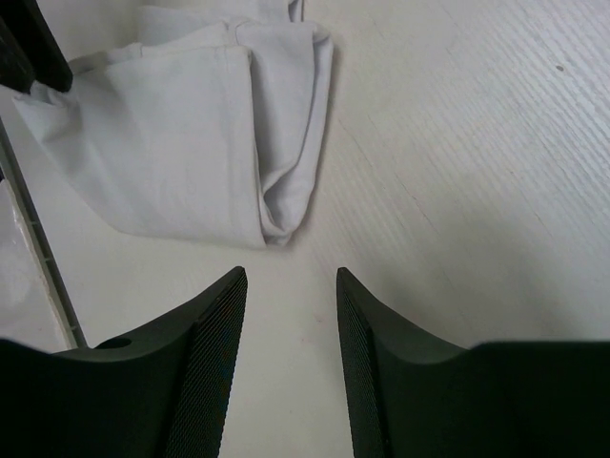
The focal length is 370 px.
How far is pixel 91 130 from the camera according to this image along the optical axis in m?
0.276

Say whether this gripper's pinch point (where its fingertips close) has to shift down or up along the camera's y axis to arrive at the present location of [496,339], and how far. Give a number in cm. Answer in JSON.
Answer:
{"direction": "down", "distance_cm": 3.9}

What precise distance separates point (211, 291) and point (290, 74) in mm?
171

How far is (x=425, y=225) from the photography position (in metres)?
0.210

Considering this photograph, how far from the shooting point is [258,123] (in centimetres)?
24.4

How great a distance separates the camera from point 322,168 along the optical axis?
0.794 feet

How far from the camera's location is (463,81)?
0.630 feet

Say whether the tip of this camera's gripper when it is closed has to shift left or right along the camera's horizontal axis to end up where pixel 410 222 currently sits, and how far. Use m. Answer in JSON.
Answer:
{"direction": "right", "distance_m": 0.067}

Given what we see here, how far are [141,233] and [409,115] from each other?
234 mm

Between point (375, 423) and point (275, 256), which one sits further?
point (275, 256)

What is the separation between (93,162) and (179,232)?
0.091 meters

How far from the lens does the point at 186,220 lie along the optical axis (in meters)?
0.264

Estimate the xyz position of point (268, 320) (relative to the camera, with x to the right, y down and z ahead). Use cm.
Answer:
(-2.7, 6.3, 27.7)

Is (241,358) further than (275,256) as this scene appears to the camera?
Yes

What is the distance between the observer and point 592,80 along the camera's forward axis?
0.165 meters

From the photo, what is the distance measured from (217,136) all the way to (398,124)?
0.111 m

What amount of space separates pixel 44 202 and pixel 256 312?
334 mm

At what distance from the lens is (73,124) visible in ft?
0.894

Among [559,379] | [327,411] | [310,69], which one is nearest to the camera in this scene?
[559,379]

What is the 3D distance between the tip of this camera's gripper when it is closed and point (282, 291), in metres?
0.121

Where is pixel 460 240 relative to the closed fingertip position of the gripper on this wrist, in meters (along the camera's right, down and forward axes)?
(0.090, -0.013, 0.052)

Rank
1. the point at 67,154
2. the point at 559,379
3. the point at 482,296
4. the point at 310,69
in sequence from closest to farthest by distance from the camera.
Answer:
the point at 559,379, the point at 482,296, the point at 310,69, the point at 67,154

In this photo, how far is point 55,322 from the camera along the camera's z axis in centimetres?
44.6

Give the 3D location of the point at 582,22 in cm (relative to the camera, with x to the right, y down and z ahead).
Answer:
(12.3, -9.4, 16.4)

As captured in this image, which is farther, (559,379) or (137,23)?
(137,23)

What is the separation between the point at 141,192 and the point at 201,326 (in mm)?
223

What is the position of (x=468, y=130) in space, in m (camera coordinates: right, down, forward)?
(0.085, -0.054, 0.194)
